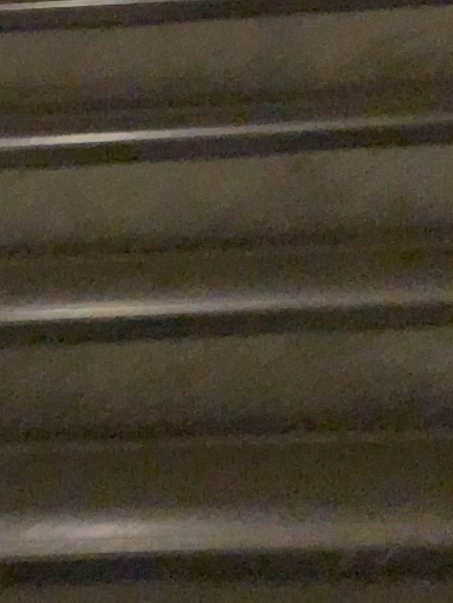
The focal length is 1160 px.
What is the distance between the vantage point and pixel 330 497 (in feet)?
4.11

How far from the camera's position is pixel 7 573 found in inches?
46.7

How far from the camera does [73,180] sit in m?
1.61

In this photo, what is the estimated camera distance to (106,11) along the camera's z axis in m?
1.82

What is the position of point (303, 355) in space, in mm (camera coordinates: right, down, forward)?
(90, 65, 1397)

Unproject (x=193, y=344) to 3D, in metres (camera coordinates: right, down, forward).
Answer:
(-0.04, 0.05, 1.39)

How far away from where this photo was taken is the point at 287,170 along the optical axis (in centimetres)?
161

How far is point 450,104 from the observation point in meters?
1.80

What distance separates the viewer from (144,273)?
152 cm

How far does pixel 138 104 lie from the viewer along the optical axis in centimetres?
184

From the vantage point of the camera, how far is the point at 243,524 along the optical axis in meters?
1.20

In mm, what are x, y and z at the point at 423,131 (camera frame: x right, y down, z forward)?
(276, -240, 1684)
